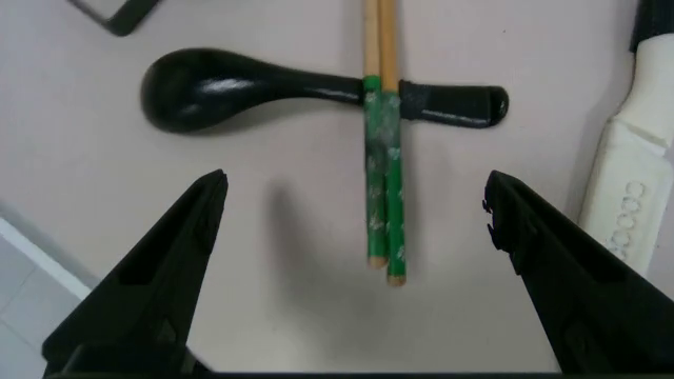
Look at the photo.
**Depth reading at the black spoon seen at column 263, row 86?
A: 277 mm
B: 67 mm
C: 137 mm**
C

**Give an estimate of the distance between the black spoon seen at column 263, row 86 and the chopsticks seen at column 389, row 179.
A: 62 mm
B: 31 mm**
A

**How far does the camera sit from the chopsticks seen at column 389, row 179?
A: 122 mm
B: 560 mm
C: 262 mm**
A

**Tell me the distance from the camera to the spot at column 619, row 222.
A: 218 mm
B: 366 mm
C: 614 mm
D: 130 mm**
D

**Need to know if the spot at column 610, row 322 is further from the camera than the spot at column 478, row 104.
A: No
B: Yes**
A

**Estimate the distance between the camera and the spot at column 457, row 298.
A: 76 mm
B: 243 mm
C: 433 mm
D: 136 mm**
D

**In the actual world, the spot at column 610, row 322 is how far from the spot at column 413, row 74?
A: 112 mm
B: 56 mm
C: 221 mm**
A

